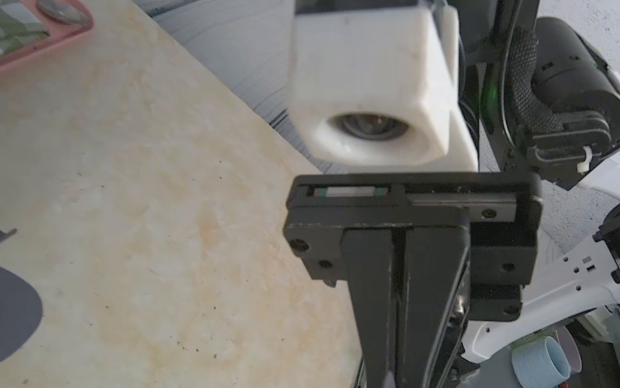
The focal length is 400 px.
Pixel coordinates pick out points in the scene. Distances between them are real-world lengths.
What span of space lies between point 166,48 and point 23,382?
1.513 feet

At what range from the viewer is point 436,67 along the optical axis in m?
0.072

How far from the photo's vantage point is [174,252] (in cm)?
48.8

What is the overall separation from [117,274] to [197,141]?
0.219 meters

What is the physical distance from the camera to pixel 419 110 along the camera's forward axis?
0.067 metres

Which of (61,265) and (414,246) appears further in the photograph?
(61,265)

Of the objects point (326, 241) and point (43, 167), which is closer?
point (326, 241)

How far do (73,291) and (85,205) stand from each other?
88 millimetres

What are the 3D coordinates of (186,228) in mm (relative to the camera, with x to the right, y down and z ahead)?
(-136, 43, 514)

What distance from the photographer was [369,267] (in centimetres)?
13.2

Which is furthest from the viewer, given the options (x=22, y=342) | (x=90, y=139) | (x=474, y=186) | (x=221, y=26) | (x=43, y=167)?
(x=221, y=26)

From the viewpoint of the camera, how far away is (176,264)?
0.481 m

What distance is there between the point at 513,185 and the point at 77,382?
381 mm

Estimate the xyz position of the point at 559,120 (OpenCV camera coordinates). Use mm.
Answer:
(125, -36, 186)

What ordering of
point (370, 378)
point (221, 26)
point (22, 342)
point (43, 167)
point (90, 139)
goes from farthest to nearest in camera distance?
1. point (221, 26)
2. point (90, 139)
3. point (43, 167)
4. point (22, 342)
5. point (370, 378)

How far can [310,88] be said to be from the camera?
73 millimetres

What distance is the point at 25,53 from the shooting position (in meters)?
0.522

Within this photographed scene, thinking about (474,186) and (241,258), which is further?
(241,258)

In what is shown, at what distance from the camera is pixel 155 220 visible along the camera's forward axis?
0.499 meters

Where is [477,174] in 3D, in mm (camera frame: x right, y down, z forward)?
(62, -7, 140)

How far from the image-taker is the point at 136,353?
40.5cm

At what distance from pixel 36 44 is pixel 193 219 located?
227 mm

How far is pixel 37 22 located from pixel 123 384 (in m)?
0.379
